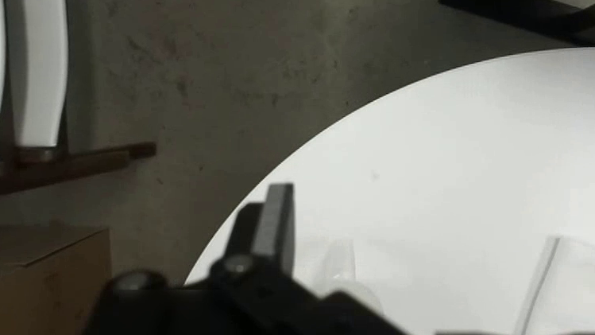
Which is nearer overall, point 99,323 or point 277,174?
point 99,323

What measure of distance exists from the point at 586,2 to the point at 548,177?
31.96 inches

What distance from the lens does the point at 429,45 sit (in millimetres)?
1238

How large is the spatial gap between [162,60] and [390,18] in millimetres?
546

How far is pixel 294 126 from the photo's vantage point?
4.405 ft

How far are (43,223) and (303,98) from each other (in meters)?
0.732

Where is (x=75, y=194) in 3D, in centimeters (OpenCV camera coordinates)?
(-54.4, 6.5, 149.4)

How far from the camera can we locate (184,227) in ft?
4.744

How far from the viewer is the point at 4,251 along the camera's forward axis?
4.130ft

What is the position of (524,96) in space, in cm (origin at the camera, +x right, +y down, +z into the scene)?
(21.1, -6.6, 52.4)

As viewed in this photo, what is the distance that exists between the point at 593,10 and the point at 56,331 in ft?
3.938

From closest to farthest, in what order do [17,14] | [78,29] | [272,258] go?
[272,258], [17,14], [78,29]

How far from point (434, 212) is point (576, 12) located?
775mm

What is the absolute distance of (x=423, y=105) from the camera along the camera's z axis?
54.1 cm

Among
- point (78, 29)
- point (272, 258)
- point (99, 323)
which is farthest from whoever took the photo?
point (78, 29)

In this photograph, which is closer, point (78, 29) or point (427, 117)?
point (427, 117)

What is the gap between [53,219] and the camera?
1.509 meters

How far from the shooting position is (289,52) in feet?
4.339

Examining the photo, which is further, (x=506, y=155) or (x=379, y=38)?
(x=379, y=38)

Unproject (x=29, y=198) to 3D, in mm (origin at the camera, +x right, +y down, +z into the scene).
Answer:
(-661, 75, 1513)

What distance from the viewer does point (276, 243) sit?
127 millimetres

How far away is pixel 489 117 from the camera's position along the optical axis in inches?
20.88

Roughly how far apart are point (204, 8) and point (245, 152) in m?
0.346
